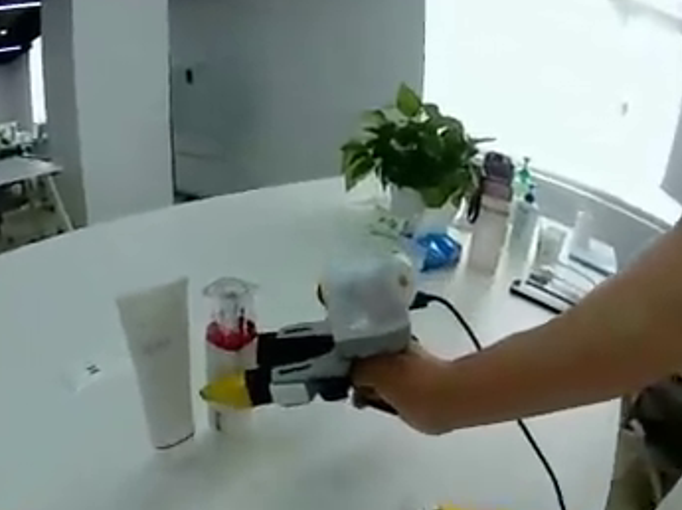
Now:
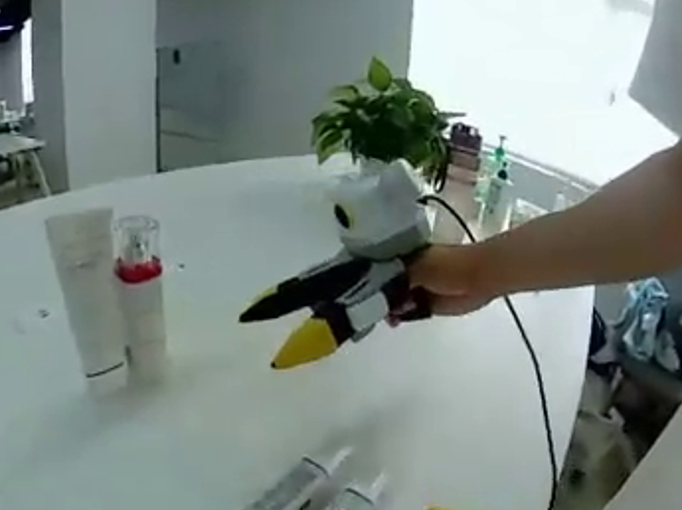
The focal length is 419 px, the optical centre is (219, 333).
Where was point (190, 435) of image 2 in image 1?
[268, 506]
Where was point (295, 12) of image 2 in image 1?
[307, 29]
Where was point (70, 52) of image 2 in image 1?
[83, 74]
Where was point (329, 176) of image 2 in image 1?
[357, 203]
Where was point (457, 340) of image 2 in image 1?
hidden
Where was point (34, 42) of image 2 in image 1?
[45, 63]
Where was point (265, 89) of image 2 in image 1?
[280, 108]
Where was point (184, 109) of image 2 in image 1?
[199, 129]
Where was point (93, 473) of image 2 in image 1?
out of view
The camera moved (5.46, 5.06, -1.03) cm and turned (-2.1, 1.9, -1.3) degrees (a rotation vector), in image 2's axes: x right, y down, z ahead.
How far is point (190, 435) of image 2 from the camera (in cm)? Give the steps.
Match in image 1: (268, 506)
Lens distortion: too large to triangulate
Estimated depth ~ 36.6 cm
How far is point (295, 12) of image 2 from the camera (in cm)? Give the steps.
Match in image 1: (307, 29)
Lens distortion: too large to triangulate
Estimated depth ~ 214.9 cm
